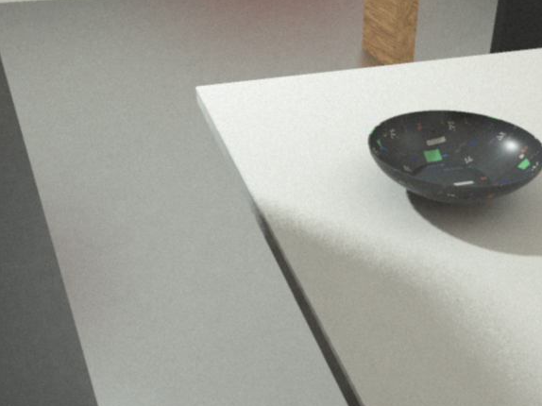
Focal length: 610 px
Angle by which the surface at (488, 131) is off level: 53°
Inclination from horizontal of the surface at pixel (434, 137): 40°
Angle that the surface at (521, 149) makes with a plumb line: 40°
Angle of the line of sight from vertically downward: 59°
